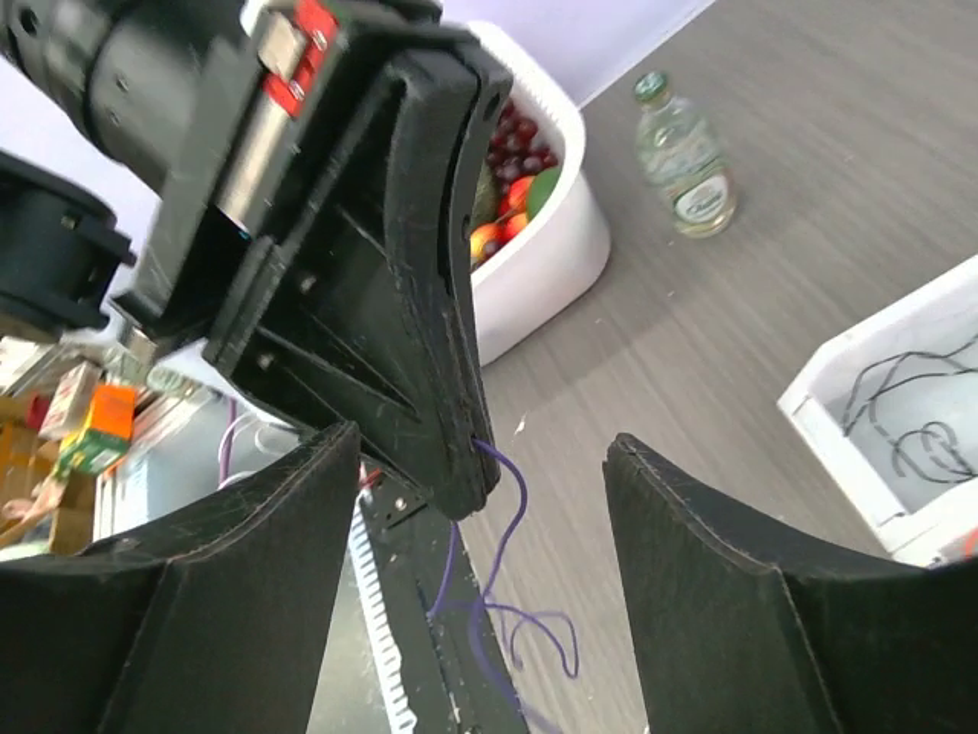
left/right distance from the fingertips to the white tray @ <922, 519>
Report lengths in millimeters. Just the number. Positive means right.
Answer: +252
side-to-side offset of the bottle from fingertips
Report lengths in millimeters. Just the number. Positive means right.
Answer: +153
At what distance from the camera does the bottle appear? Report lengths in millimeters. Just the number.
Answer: 477
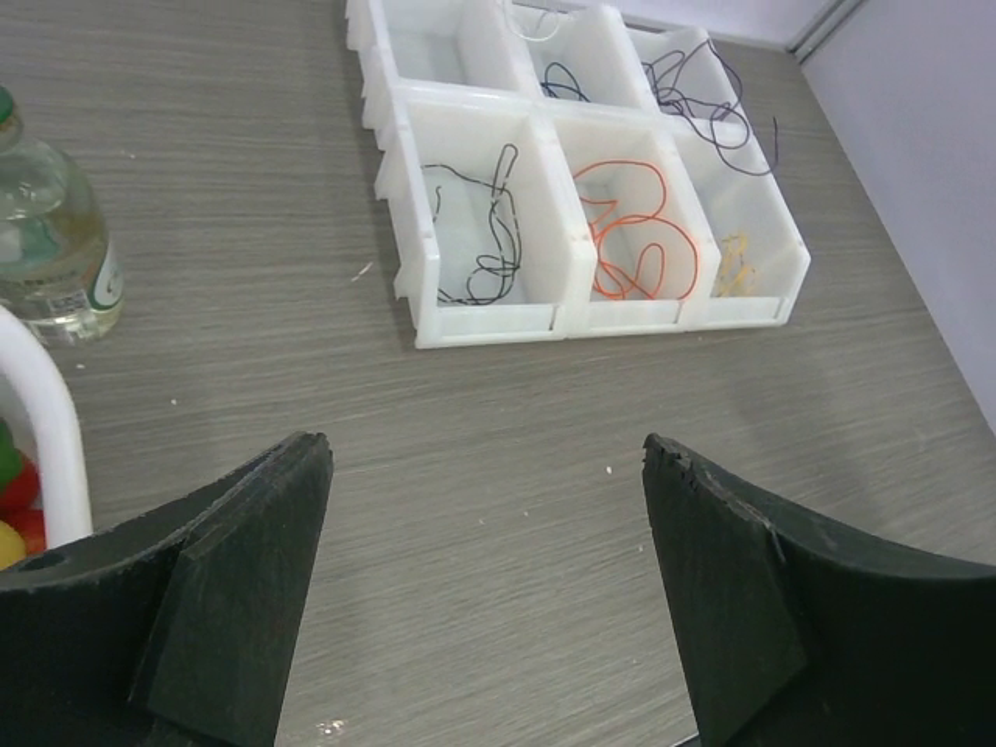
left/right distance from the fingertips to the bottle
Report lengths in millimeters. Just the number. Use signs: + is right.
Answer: -208
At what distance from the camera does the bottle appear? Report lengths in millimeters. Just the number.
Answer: 292
